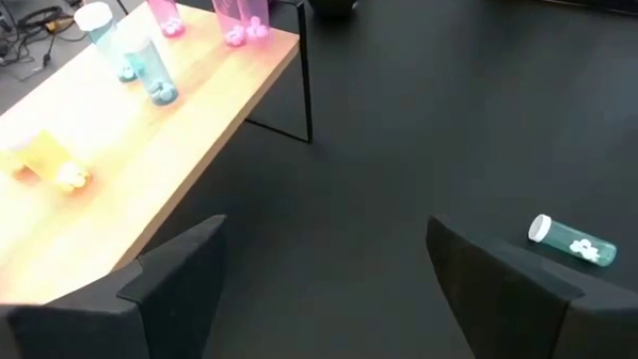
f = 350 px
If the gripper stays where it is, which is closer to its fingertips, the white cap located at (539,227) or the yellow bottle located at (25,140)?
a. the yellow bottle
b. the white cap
a. the yellow bottle
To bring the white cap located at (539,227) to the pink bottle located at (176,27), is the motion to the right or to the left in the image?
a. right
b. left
b. left
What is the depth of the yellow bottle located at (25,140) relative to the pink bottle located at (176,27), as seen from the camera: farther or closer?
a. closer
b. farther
a. closer
